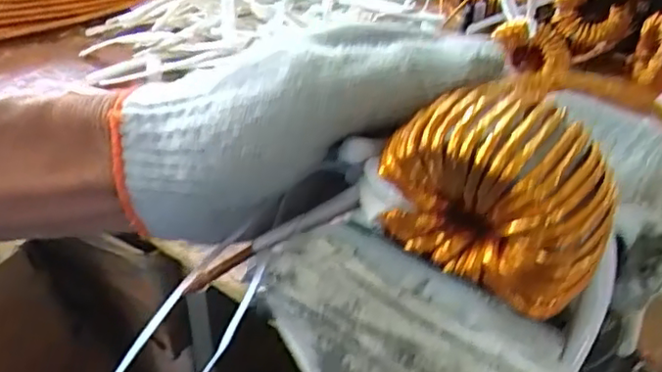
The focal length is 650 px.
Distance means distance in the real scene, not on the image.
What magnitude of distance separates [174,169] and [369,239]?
0.07m

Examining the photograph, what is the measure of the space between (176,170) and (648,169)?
200 mm

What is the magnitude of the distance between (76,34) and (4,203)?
1.387ft

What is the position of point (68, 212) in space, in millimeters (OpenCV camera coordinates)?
(-103, 11, 255)

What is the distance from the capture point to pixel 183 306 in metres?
0.84

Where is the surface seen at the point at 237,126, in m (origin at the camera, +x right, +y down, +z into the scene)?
(-0.031, -0.020, 0.219)

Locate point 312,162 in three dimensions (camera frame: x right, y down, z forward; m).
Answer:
(-0.006, -0.009, 0.234)

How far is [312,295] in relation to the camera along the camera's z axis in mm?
213

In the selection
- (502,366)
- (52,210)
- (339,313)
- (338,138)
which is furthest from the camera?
(52,210)

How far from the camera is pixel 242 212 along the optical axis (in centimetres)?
24.8

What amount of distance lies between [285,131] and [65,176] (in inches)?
3.56

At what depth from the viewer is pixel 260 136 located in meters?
0.22

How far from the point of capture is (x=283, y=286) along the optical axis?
0.719 ft

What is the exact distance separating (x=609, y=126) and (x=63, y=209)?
245 mm

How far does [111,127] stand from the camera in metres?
0.24

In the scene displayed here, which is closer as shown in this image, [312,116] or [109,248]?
[312,116]

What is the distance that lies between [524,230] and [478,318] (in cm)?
3.1

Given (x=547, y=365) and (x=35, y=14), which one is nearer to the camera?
(x=547, y=365)

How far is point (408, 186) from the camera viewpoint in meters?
0.20

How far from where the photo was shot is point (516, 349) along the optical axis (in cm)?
19.0

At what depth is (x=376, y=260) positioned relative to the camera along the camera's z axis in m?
0.22

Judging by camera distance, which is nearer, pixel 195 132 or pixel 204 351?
pixel 195 132

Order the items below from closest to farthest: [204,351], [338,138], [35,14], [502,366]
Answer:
[502,366]
[338,138]
[35,14]
[204,351]
